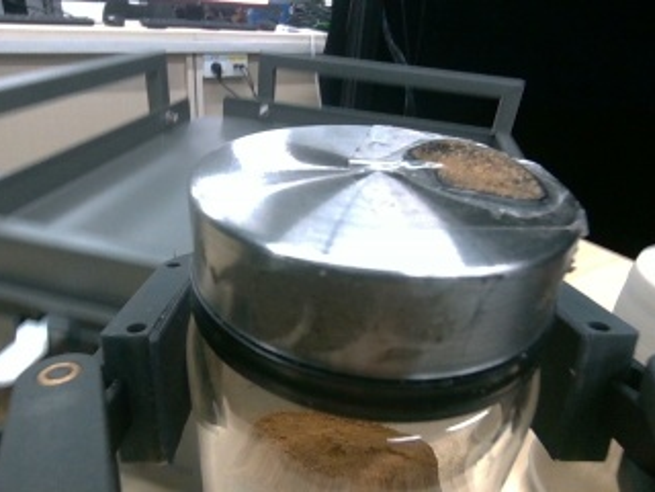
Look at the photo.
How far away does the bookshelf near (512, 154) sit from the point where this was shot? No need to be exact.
bookshelf not visible

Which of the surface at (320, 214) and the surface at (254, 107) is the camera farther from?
the surface at (254, 107)

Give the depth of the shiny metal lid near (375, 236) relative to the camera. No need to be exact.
60 millimeters

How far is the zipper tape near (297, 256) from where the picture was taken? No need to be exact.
not found

